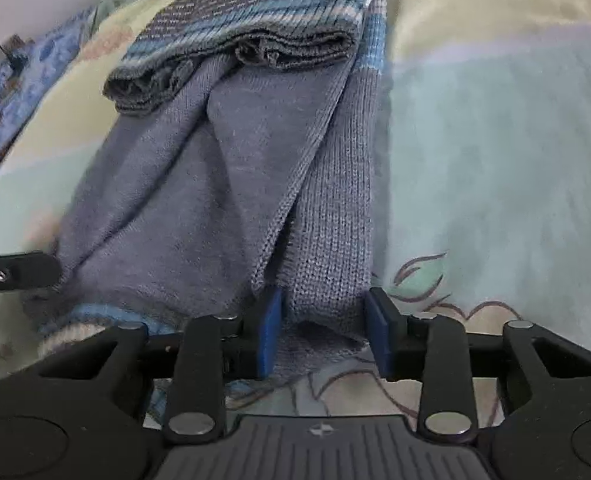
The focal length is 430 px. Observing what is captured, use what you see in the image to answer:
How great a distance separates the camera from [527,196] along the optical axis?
0.163 meters

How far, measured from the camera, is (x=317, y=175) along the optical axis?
0.621 ft

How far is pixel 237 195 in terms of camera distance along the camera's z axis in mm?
207

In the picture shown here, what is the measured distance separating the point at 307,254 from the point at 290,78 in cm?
13.0

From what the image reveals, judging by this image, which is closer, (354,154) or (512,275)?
(512,275)

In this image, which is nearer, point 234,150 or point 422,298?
point 422,298

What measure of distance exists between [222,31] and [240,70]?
32mm

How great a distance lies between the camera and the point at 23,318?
0.267 m

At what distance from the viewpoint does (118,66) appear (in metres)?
0.297

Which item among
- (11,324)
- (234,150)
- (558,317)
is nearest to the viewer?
(558,317)

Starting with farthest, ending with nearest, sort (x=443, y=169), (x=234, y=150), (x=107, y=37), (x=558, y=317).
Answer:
(x=107, y=37) > (x=234, y=150) > (x=443, y=169) > (x=558, y=317)

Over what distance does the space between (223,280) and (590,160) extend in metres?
0.173

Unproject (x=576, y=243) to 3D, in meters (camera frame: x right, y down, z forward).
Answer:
(0.108, 0.004, 0.143)

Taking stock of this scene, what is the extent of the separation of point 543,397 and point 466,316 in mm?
96

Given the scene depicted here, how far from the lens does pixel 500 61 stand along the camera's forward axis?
205 mm

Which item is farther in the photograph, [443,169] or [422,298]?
[443,169]

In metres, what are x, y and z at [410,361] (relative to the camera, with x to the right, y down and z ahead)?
(0.025, 0.027, 0.092)

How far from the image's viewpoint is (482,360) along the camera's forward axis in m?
0.086

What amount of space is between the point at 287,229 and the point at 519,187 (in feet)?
0.327

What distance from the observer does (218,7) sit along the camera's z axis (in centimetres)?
29.9

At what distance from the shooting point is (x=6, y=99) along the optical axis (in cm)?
66.7

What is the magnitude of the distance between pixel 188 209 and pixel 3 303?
0.649 feet

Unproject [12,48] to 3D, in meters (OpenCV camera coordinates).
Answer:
(-0.790, -0.491, 0.926)
